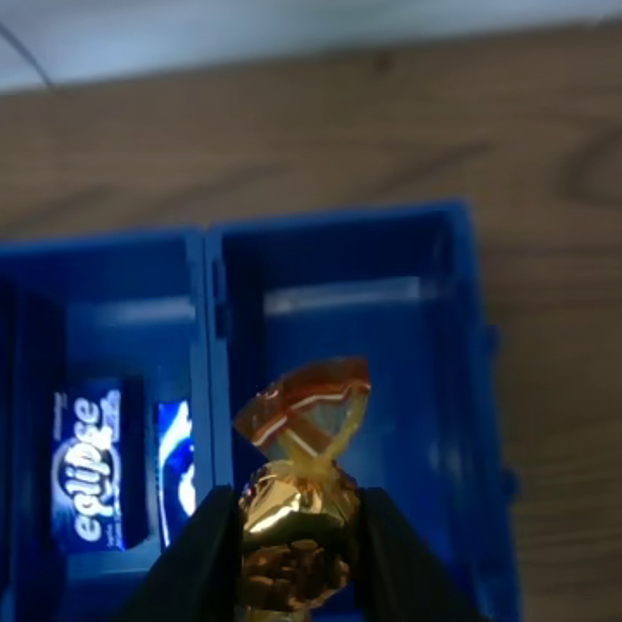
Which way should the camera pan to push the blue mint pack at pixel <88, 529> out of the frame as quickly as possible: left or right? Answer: right
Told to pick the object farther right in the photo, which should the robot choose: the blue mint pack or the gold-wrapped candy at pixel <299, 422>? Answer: the gold-wrapped candy
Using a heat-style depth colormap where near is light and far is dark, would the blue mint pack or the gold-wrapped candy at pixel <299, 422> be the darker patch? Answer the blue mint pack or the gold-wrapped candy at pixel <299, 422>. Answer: the blue mint pack
